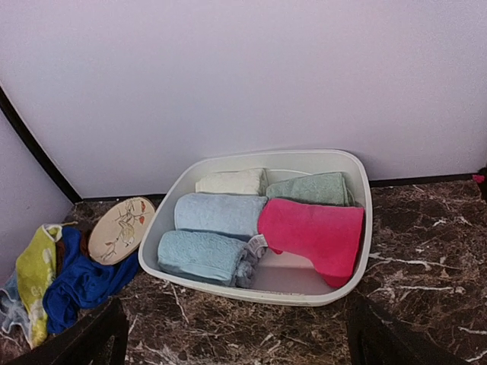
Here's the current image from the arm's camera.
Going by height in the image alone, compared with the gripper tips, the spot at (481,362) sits lower.
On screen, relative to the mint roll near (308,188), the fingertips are lower.
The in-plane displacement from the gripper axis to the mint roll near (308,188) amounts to 118 millimeters right and 102 millimeters down.
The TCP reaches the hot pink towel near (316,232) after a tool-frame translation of 107 millimeters right, 119 millimeters down and 215 millimeters forward.
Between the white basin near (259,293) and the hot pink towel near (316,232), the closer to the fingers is the white basin.
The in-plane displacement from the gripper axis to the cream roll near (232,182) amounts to 9 millimeters left and 125 millimeters down.
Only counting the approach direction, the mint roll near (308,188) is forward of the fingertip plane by 314 millimeters.
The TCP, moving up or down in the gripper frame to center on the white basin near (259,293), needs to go 155 millimeters down.
